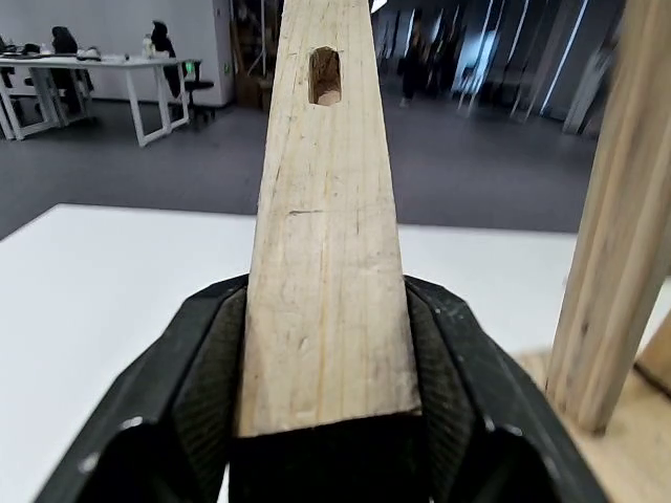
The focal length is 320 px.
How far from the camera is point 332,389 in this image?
0.069 m

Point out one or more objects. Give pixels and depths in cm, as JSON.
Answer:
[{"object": "leg", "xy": [326, 211], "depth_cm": 9.4}]

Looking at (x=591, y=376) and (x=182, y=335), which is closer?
(x=182, y=335)

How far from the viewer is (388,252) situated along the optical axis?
0.283 ft

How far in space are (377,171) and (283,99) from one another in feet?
0.158

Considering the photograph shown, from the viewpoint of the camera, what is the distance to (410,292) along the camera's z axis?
8.0 cm

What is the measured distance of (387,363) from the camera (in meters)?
0.071

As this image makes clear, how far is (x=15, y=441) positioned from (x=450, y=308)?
276 mm

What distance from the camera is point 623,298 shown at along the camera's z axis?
0.169m

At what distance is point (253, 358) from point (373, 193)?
0.059 meters

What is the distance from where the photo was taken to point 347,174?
101 mm

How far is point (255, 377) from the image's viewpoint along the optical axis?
0.234 feet

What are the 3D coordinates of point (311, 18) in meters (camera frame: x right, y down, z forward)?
(-0.010, -0.107, 0.136)

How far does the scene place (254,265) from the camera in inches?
3.39

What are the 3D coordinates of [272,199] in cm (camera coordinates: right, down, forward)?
(-1.9, -2.1, 9.7)

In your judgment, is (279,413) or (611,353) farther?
(611,353)

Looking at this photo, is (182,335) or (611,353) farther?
(611,353)
